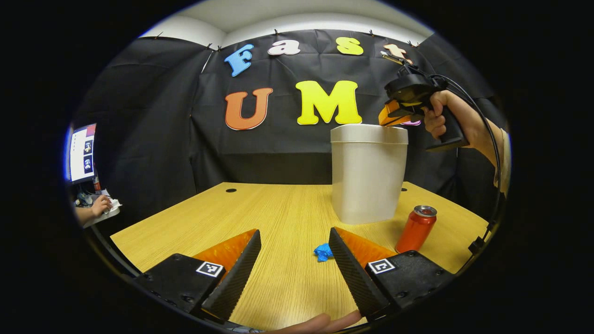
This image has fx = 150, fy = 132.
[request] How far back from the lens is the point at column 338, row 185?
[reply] 398 millimetres
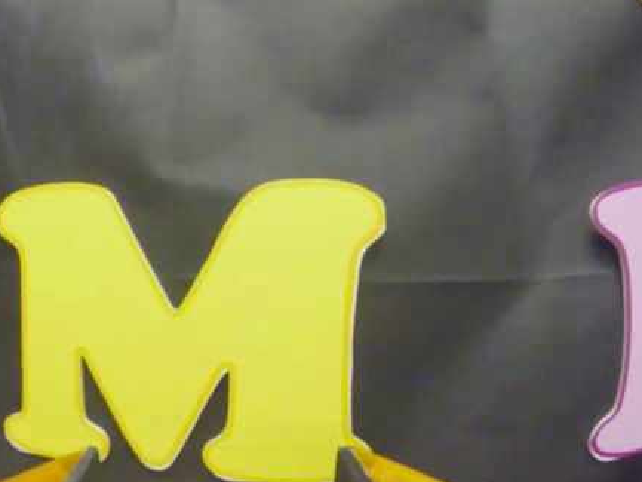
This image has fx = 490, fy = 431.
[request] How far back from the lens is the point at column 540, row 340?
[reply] 380 millimetres
